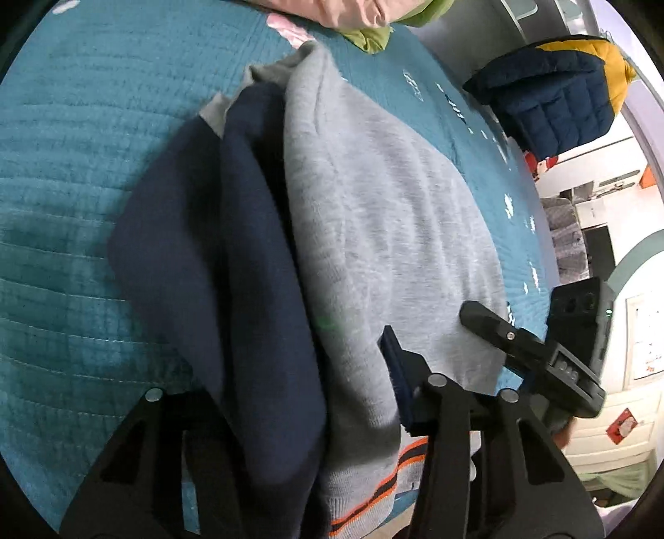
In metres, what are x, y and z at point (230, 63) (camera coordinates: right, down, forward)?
(-0.083, -0.164, 0.144)

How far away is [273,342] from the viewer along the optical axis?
0.068 m

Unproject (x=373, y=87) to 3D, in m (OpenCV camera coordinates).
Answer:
(0.054, -0.236, 0.273)

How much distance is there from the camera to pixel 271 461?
0.056m

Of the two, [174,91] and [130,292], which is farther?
[174,91]

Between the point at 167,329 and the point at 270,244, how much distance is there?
0.048m

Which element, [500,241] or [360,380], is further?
[500,241]

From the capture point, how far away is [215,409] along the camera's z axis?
6.6 cm

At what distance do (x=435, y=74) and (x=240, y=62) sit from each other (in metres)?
0.684

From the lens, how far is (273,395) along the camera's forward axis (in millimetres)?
63

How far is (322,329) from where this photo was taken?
7.7 cm

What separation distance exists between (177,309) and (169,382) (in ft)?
0.157

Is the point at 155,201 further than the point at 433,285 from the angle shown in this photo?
No

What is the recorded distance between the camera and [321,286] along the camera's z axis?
78 mm

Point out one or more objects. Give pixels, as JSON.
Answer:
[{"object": "orange-and-navy striped hem", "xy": [374, 502]}, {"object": "teal quilt", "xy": [75, 207]}, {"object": "grey sweatshirt", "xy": [374, 216]}]

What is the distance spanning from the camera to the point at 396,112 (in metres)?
0.291

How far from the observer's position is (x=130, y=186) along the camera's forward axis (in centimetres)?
9.5

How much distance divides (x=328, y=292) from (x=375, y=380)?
0.032 metres
